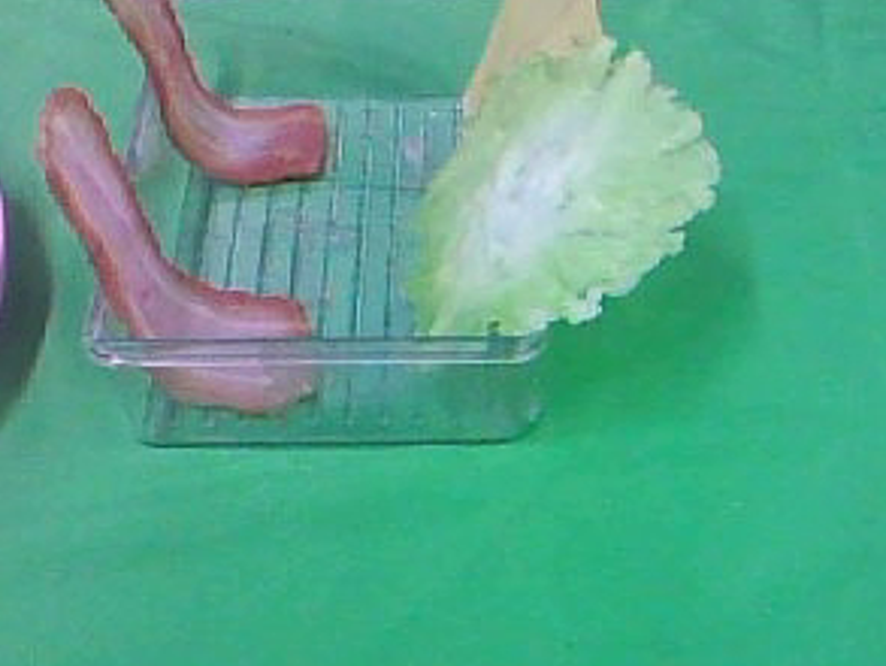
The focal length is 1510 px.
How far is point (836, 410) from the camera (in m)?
0.466
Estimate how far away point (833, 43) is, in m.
0.586
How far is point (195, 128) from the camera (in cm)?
52.5
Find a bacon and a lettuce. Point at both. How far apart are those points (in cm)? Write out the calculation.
Bacon: pixel (261, 143), depth ~ 53.6 cm
Lettuce: pixel (579, 174), depth ~ 45.1 cm
Gap across the image ~ 11.0 cm
Depth gap = 53.6 - 45.1 = 8.5 cm
Distance = sqrt(gap across the image**2 + depth gap**2) = sqrt(11.0**2 + 8.5**2) = 13.9 cm
